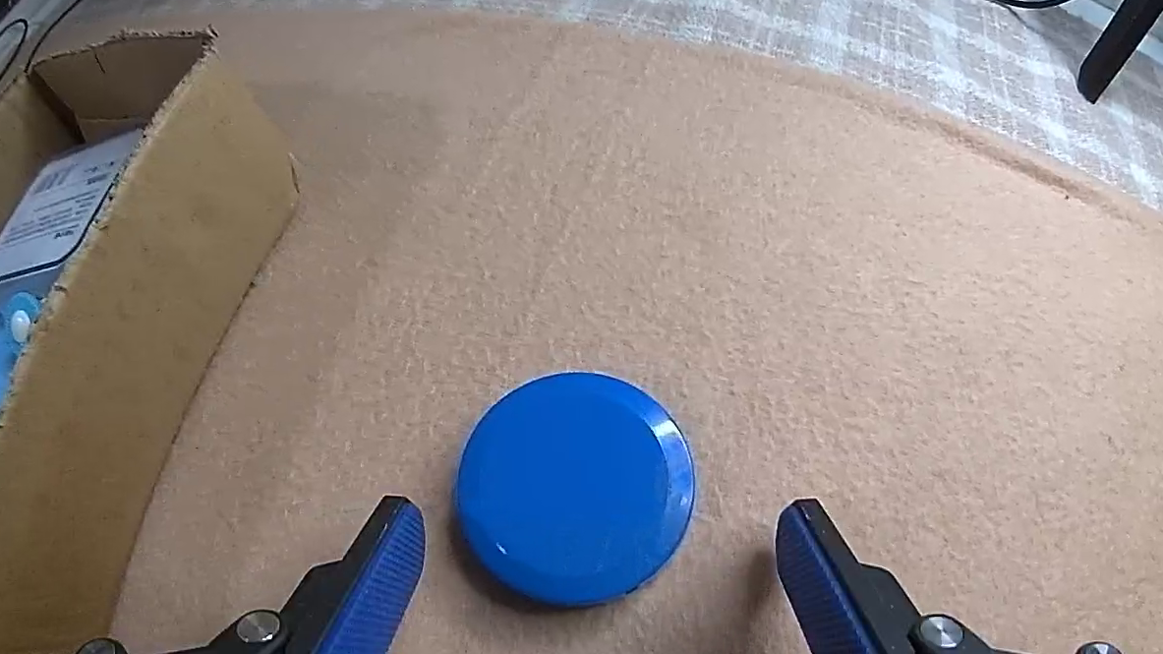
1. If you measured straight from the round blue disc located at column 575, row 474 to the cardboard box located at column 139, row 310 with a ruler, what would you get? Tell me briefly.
Close to 111 mm.
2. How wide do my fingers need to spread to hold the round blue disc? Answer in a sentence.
It's about 48 mm across.
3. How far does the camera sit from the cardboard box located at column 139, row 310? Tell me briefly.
Around 114 mm.
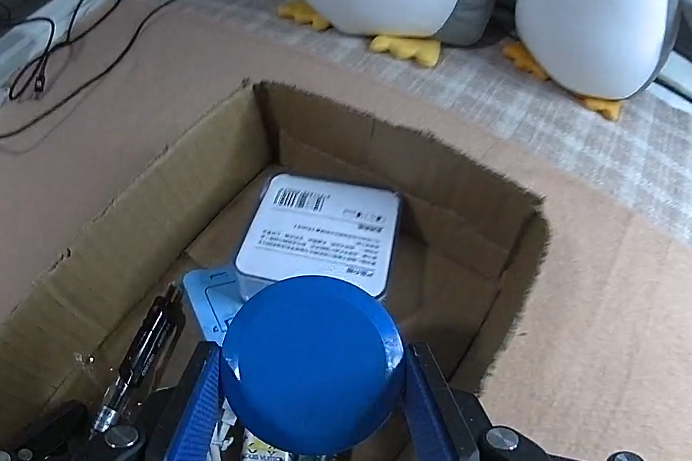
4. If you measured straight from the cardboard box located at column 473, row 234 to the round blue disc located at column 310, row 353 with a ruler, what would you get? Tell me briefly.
Close to 124 mm.
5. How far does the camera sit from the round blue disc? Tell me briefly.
Around 112 mm.
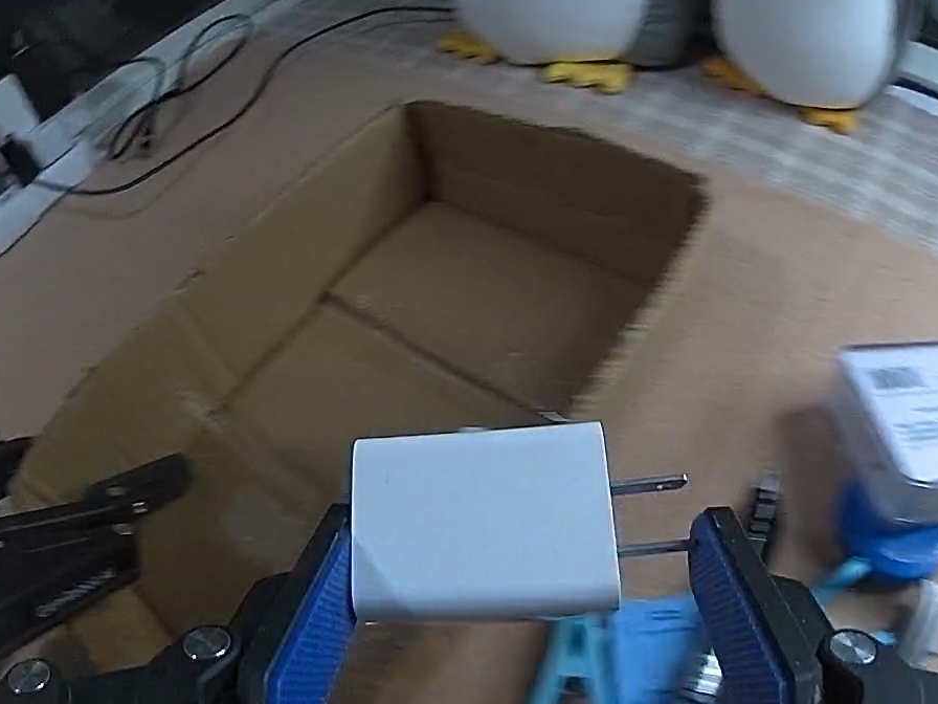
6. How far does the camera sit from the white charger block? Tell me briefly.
Around 107 mm.
